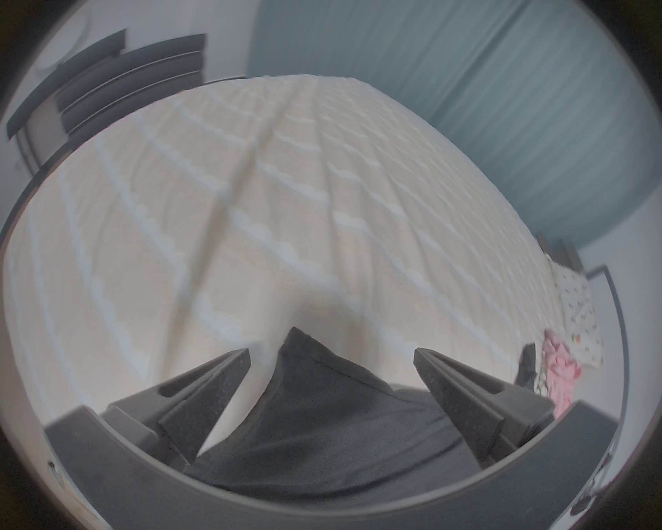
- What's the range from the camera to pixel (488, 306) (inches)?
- about 9.2 in
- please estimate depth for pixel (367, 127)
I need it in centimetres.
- about 34.9 cm
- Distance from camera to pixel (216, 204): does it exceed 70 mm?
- yes
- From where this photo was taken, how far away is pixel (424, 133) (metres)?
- about 0.539 m
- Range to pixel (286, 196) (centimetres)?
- about 18.3 cm
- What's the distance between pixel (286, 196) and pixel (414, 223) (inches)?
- about 7.1 in
